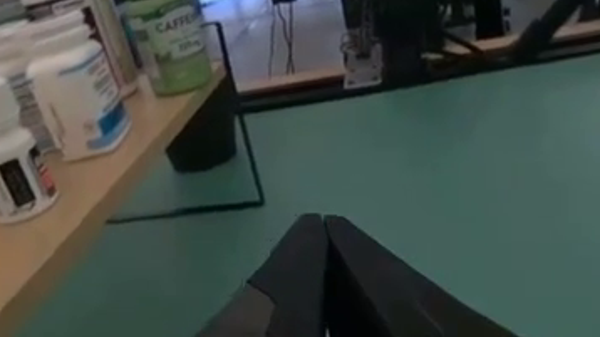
[request] Between saying the small white-labelled bottle @ 74,84 is on the photo's right and saying it is on the photo's left, which is accurate, the second or the first?
[reply] the second
[request] Say the small white-labelled bottle @ 74,84 is blown leftward. Does it drift toward the middle or the edge of the image?
[reply] the edge
